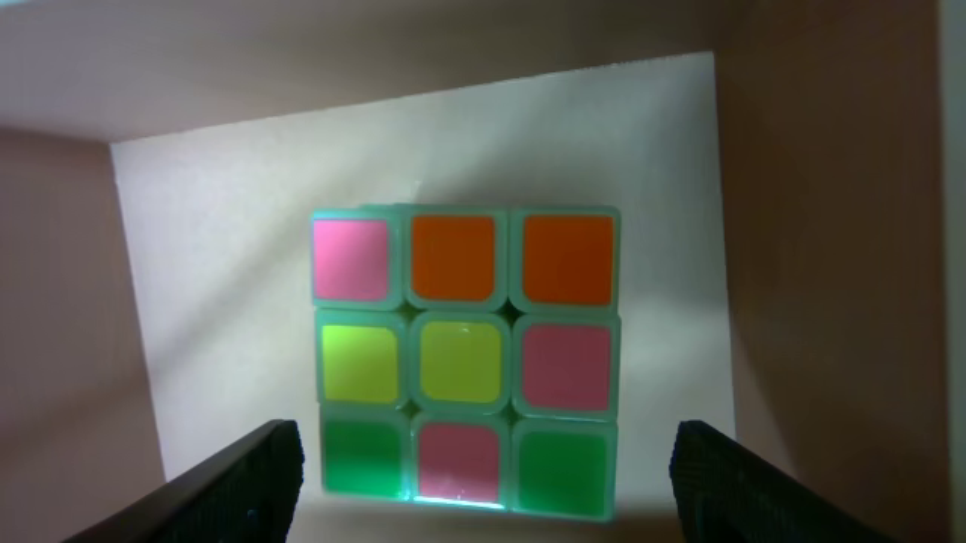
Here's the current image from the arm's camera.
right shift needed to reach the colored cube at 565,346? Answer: yes
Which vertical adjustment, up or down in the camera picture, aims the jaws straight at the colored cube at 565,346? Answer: up
